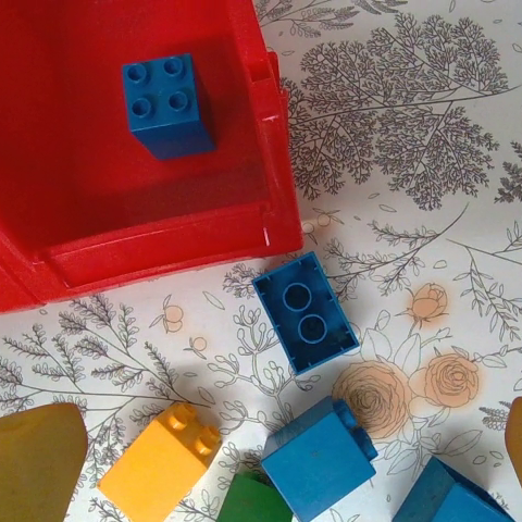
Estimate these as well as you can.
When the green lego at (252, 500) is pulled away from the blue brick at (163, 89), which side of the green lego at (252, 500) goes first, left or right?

right

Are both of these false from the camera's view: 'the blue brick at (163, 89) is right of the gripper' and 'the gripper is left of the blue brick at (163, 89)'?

yes

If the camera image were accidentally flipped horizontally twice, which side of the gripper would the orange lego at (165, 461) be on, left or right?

left

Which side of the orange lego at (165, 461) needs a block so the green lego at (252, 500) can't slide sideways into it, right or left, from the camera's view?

right

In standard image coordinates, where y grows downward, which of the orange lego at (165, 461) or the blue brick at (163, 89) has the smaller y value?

the blue brick

